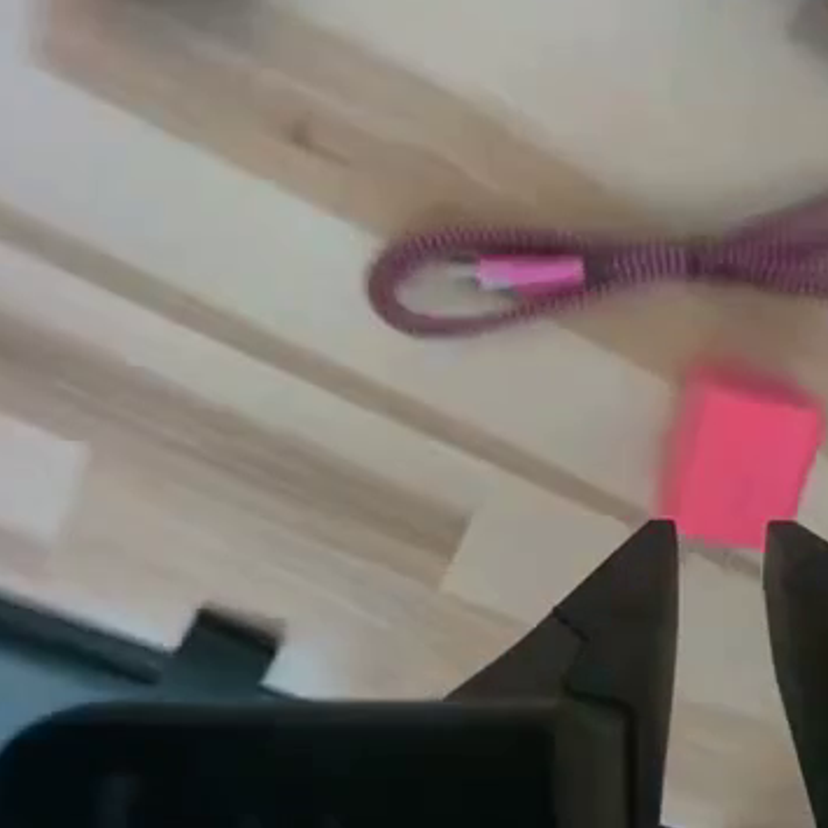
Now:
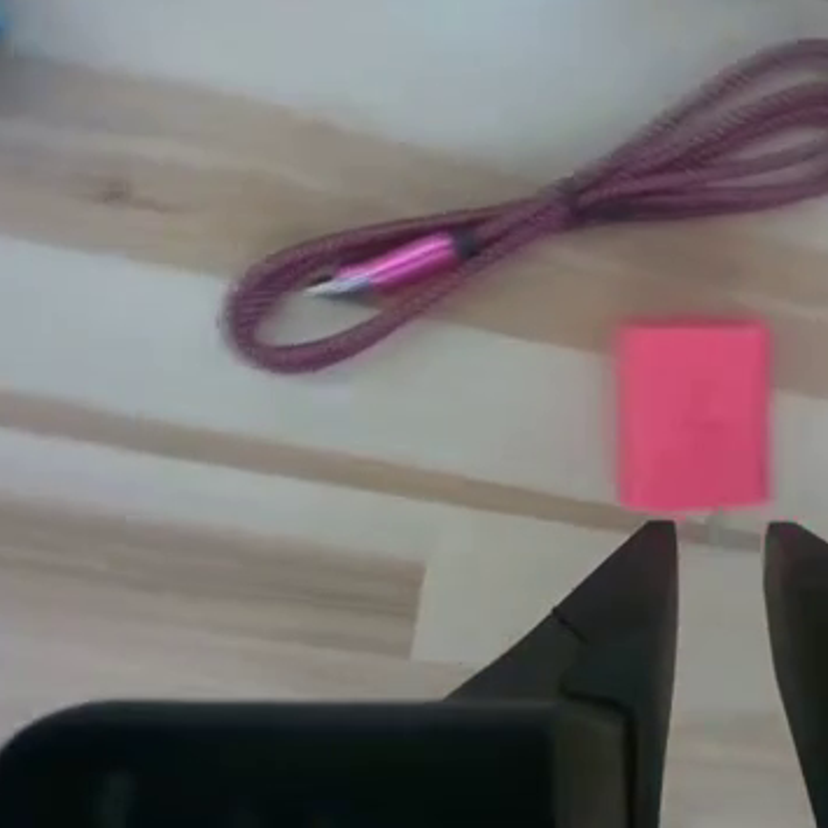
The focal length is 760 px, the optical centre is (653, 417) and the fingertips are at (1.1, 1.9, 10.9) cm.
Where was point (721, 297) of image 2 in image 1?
[791, 362]
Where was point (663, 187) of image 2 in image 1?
[779, 264]
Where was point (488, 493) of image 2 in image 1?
[542, 471]
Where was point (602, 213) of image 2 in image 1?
[722, 272]
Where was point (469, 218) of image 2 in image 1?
[608, 243]
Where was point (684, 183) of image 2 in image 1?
[796, 264]
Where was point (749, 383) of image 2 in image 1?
[801, 454]
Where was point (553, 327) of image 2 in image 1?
[644, 351]
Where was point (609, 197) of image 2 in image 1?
[733, 260]
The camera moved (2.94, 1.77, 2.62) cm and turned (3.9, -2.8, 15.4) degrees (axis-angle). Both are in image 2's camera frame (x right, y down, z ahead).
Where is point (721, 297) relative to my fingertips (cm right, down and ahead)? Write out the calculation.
Match in image 1: (791, 362)
Lens distortion: small
Corrected for the turn = (791, 362) rotated by (-3.9, 2.8, -15.4) degrees = (816, 373)
Disparity in x = 816 - 721 = 95 px
Pixels from centre = 816 - 653 = 163 px
Depth = (focal length * move right - pixels from centre * move ahead) / disparity = (760 * 2.94 - 163 * 2.62) / 95 = (2234.4 - 427.06) / 95 = 1807.34 / 95 = 19.0 cm
Right of the camera = (x - centre x) * depth / focal length = (721 - 653) * 19.0 / 760 = 1.7 cm
Down from the camera = (y - centre y) * depth / focal length = (297 - 417) * 19.0 / 760 = -3.0 cm
From the fingertips = (right, down, depth) - fingertips = (1.7, -3.0, 19.0) - (1.1, 1.9, 10.9) = (0.6, -4.9, 8.1) cm
Between the fingers? no
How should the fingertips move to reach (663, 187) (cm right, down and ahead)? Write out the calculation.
Match in image 1: (779, 264)
Lens distortion: small
Corrected for the turn = (779, 264) rotated by (-3.9, 2.8, -15.4) degrees = (777, 283)
Disparity in x = 777 - 663 = 114 px
Pixels from centre = 777 - 653 = 124 px
Depth = (focal length * move right - pixels from centre * move ahead) / disparity = (760 * 2.94 - 124 * 2.62) / 114 = (2234.4 - 324.88) / 114 = 1909.52 / 114 = 16.8 cm
Right of the camera = (x - centre x) * depth / focal length = (663 - 653) * 16.8 / 760 = 0.2 cm
Down from the camera = (y - centre y) * depth / focal length = (187 - 417) * 16.8 / 760 = -5.1 cm
From the fingertips = (right, down, depth) - fingertips = (0.2, -5.1, 16.8) - (1.1, 1.9, 10.9) = (-0.9, -7.0, 5.9) cm
Between the fingers? no
